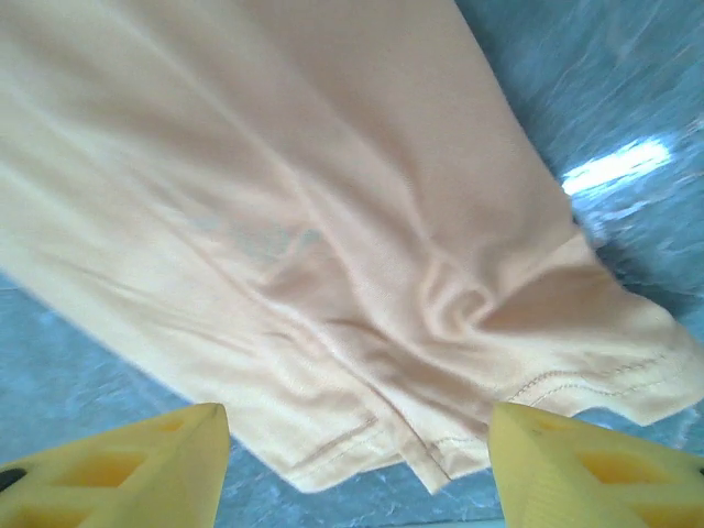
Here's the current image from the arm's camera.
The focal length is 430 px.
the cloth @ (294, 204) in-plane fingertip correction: left: 2.0 centimetres and up: 2.8 centimetres
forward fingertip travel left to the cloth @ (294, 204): 6.4 centimetres
